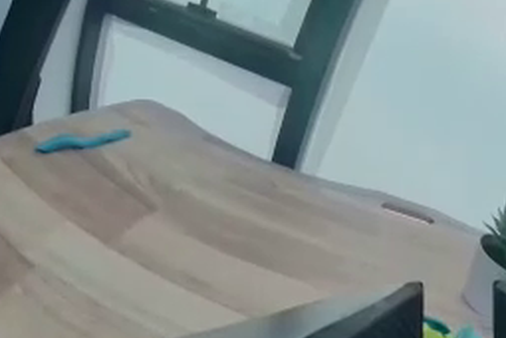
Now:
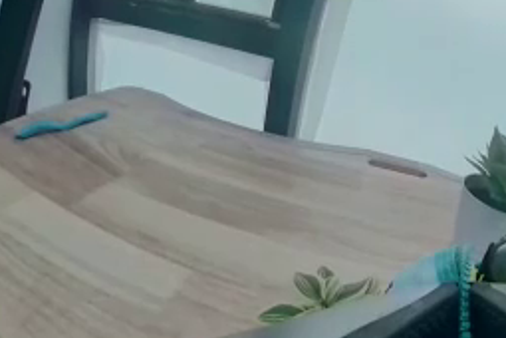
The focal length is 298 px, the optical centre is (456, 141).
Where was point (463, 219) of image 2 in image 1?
[475, 274]
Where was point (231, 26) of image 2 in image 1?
[250, 49]
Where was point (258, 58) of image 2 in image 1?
[275, 85]
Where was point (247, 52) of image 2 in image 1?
[264, 77]
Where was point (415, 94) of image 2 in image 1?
[421, 135]
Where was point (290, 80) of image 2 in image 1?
[305, 111]
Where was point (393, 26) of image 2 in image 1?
[408, 69]
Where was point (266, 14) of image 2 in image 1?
[289, 43]
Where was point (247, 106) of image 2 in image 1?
[256, 130]
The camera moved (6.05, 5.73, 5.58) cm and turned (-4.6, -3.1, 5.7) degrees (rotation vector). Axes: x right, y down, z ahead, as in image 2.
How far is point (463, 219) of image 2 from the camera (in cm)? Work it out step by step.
In image 1: (475, 274)
Lens distortion: too large to triangulate
Estimated depth ≈ 37.2 cm
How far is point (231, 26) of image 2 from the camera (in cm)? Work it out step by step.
In image 1: (250, 49)
Lens distortion: too large to triangulate
Estimated depth ≈ 72.5 cm
